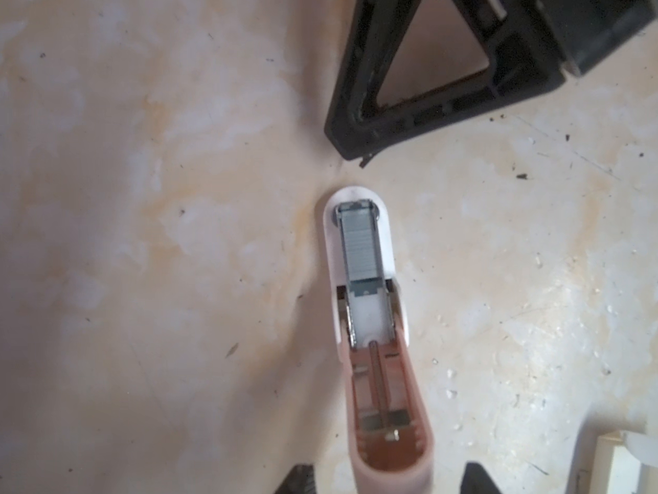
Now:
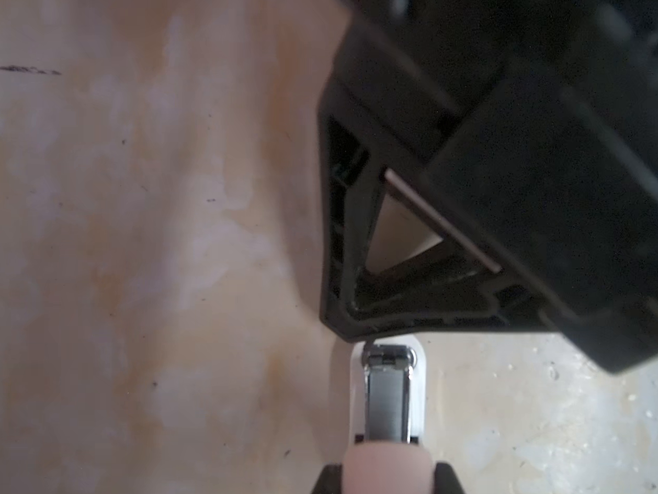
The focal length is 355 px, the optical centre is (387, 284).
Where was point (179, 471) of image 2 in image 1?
[190, 300]
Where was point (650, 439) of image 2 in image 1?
[609, 331]
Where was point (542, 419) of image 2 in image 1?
[526, 300]
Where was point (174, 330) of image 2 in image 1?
[213, 165]
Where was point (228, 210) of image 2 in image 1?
[284, 72]
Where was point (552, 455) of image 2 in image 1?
[531, 333]
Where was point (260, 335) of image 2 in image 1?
[293, 185]
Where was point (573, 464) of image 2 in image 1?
[547, 344]
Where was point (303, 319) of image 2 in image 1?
[334, 178]
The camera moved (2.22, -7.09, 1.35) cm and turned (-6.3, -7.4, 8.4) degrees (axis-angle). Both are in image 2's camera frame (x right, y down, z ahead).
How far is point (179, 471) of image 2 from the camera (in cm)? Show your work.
Same point in image 1: (190, 300)
Lens distortion: small, but non-square pixels can throw off triangulation
Depth by eye ≈ 14.3 cm
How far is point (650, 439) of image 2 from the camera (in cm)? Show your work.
Same point in image 1: (609, 331)
Lens distortion: small, but non-square pixels can throw off triangulation
Depth by eye ≈ 13.8 cm
